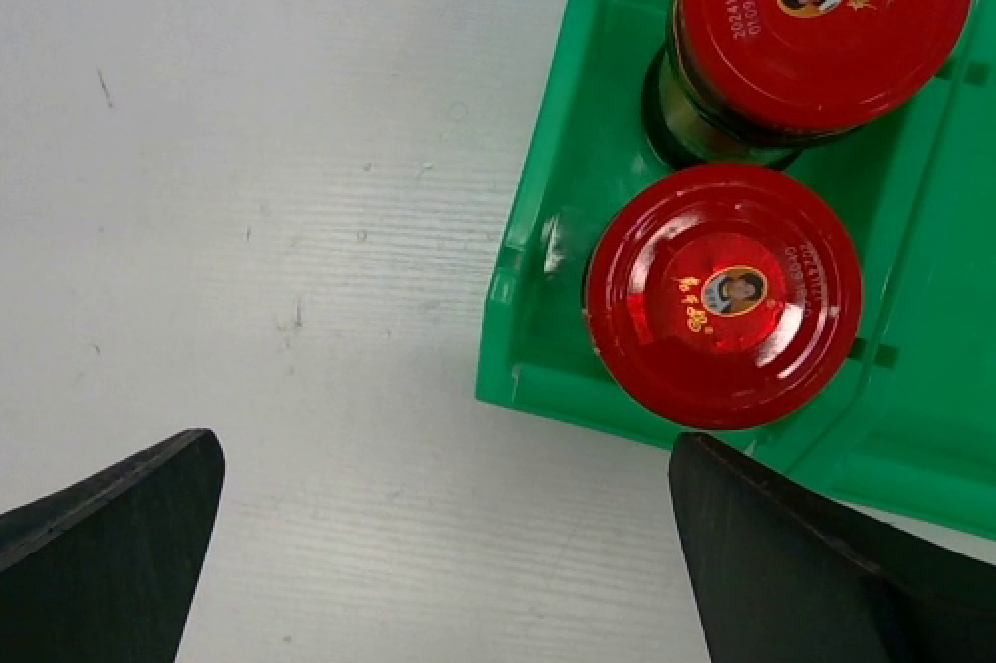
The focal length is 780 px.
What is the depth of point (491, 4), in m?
0.321
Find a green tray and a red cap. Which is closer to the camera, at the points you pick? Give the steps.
Green tray: at (967, 415), depth ≈ 31.1 cm
Red cap: at (724, 297), depth ≈ 18.9 cm
Compare the depths: 18.9 < 31.1
Answer: red cap
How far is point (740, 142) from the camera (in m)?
0.218
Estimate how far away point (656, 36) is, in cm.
30.6
